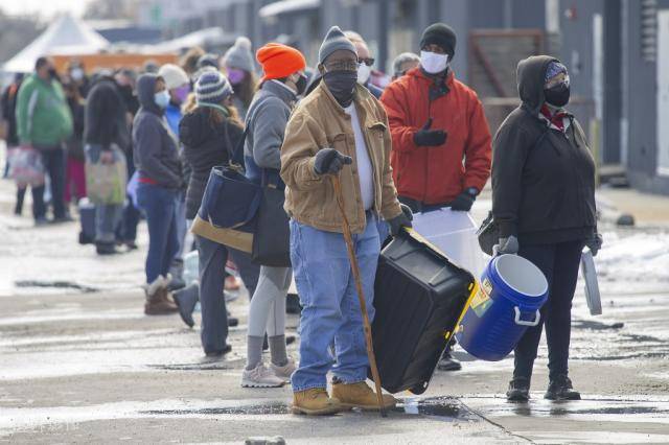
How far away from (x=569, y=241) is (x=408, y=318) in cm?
116

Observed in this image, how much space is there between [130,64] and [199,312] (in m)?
41.2

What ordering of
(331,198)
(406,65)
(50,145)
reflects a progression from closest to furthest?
1. (331,198)
2. (406,65)
3. (50,145)

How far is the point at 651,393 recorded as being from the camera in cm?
1761

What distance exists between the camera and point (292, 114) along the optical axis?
53.8 ft

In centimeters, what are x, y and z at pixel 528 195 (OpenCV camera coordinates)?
(97, -13, 1695)

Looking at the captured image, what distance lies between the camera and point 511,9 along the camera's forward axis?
193ft

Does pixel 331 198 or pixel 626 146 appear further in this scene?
pixel 626 146

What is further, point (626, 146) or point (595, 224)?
point (626, 146)

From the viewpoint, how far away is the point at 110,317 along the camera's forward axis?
2556 cm

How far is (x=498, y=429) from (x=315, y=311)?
4.48 feet

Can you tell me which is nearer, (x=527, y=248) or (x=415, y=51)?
(x=527, y=248)

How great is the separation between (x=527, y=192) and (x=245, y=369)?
240cm

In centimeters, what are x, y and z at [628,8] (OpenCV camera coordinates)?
(393, -286, 4506)

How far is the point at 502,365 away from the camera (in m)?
19.7

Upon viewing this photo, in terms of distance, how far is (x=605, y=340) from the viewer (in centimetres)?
2158

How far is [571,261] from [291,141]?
190 cm

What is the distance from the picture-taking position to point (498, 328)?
1670 cm

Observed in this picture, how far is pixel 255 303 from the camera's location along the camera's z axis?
60.6 feet

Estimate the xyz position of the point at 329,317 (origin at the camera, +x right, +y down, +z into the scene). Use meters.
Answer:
(-0.02, 0.46, 16.31)

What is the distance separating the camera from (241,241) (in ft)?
62.1

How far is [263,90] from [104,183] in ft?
50.5

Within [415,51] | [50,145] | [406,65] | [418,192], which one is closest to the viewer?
[418,192]
